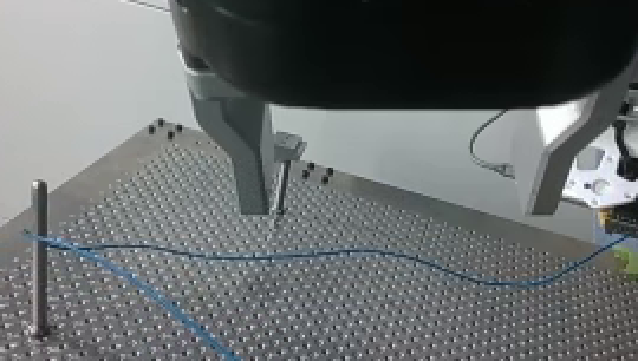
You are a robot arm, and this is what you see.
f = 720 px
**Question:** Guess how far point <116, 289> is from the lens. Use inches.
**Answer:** About 29.2 inches.

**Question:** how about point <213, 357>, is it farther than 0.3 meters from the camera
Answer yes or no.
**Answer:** Yes.

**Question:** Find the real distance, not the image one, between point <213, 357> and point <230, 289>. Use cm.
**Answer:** About 10.6 centimeters.

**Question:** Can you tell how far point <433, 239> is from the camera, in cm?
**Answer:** About 93.4 centimeters.

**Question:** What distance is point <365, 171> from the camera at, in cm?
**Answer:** About 156.4 centimeters.

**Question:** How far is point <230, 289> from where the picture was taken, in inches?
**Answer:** About 30.4 inches.

